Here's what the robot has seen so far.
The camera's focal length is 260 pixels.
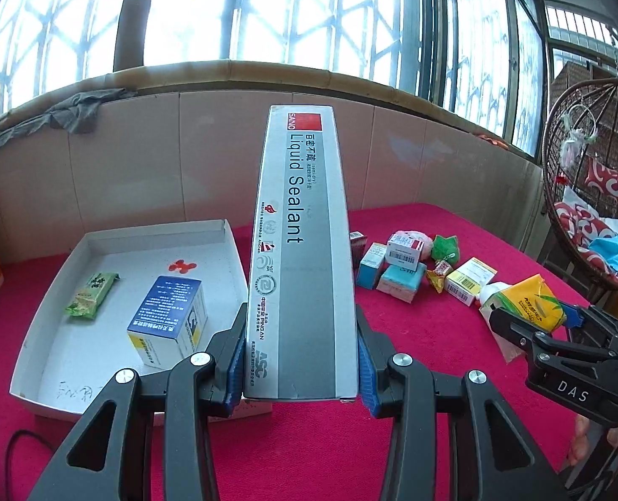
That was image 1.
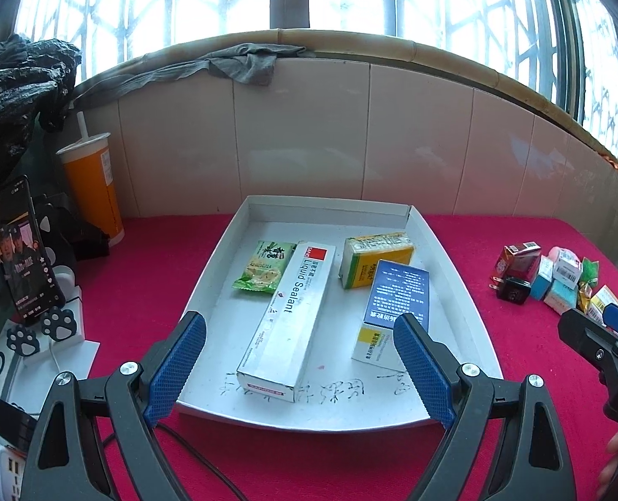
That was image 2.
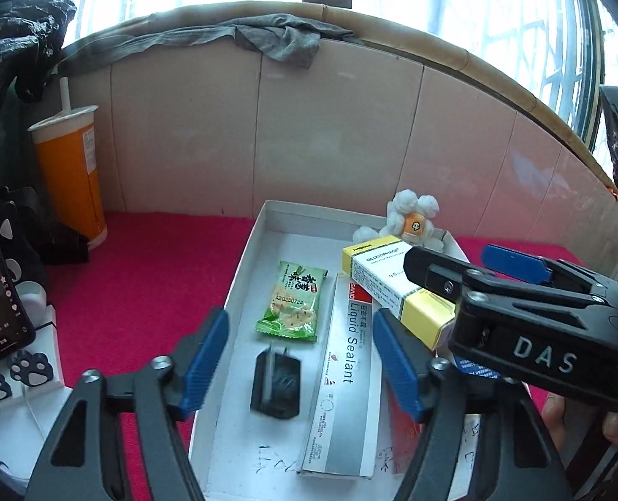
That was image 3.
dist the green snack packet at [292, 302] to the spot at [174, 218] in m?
Roughly 0.212 meters in a straight line.
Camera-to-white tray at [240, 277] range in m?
The white tray at [240, 277] sits about 0.209 meters away.
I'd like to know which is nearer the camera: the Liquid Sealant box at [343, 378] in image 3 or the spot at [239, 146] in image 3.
The Liquid Sealant box at [343, 378] in image 3 is closest.
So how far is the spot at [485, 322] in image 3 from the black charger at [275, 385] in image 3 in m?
They're about 0.133 meters apart.
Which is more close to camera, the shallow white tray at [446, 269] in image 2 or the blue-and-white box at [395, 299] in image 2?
The blue-and-white box is closer to the camera.
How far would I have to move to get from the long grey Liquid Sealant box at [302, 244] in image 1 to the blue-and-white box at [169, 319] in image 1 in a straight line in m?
approx 0.148 meters
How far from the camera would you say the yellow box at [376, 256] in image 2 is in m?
0.243 meters, roughly.
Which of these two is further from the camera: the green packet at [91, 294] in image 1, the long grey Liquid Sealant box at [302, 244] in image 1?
That would be the green packet.
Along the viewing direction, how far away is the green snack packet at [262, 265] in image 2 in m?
That's 0.280 meters.
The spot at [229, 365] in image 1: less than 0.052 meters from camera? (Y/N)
N.
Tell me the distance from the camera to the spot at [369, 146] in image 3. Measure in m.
Around 0.302 meters.
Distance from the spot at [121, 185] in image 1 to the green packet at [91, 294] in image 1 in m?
About 0.187 meters apart.
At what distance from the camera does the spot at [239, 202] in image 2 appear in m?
The depth is 0.398 meters.
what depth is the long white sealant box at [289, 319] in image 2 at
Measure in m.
0.199 meters, roughly.
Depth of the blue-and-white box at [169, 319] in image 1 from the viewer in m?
Somewhere near 0.187 meters.
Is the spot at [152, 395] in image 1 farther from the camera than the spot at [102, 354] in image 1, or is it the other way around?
The spot at [102, 354] in image 1 is further away.
